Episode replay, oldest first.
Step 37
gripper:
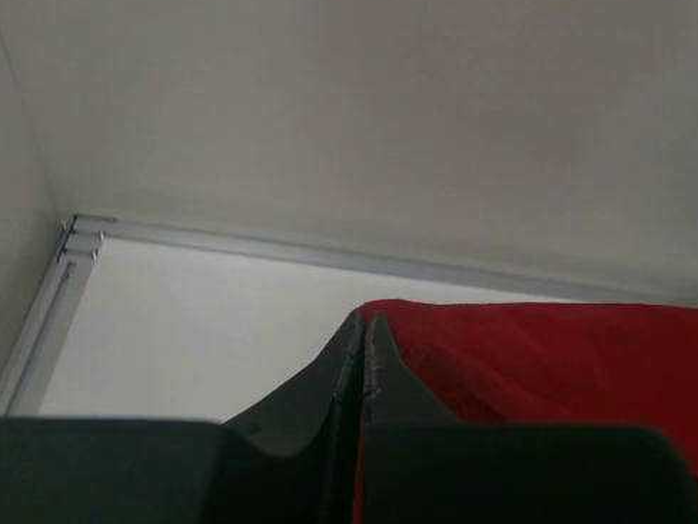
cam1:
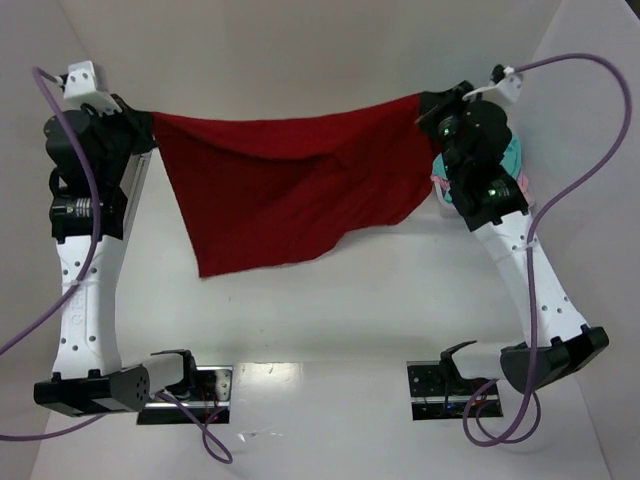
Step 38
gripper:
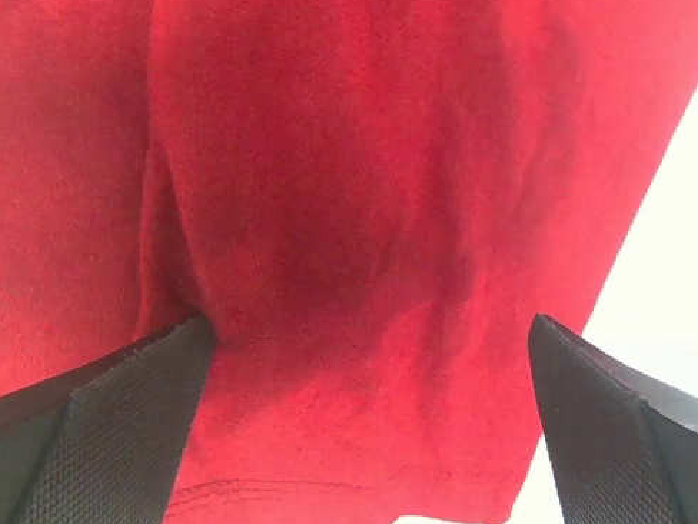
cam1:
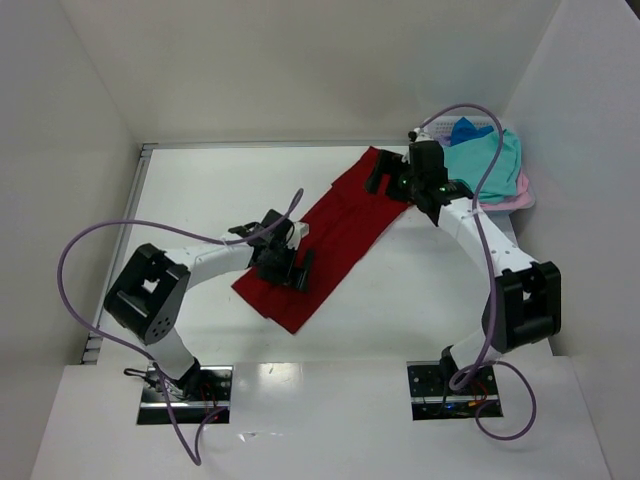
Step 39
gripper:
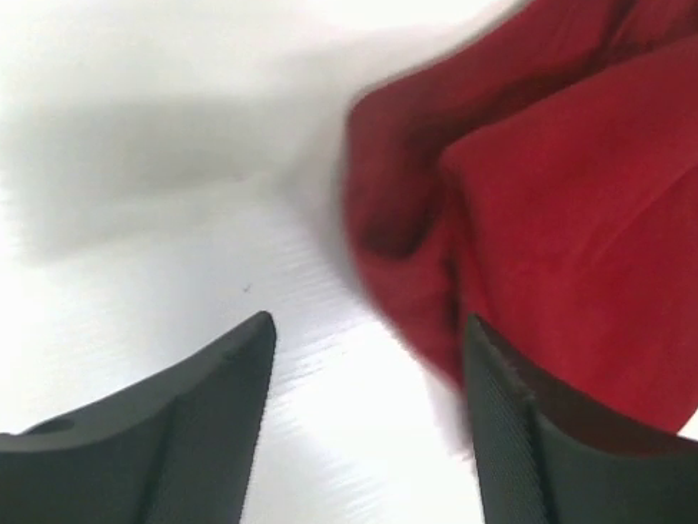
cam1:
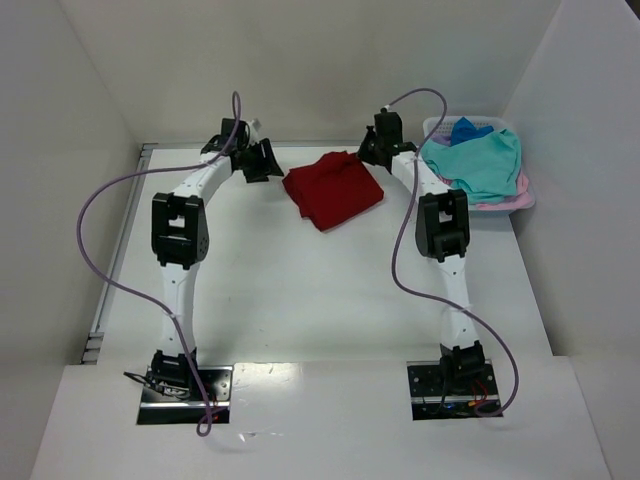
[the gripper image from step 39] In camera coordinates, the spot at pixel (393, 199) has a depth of 19.8 cm.
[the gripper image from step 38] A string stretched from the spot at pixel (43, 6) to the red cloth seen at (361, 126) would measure 6.4 cm.
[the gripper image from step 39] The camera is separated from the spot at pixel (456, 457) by 25.7 cm.
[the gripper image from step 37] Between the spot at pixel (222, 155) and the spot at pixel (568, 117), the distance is 37.2 cm.
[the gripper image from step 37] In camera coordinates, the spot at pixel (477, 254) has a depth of 75.5 cm.
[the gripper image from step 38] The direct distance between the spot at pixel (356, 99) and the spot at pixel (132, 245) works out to 6.0 cm.
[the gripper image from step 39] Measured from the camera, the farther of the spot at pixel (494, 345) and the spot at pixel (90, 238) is the spot at pixel (90, 238).
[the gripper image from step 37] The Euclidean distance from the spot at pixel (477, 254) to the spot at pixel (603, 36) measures 33.3 cm.
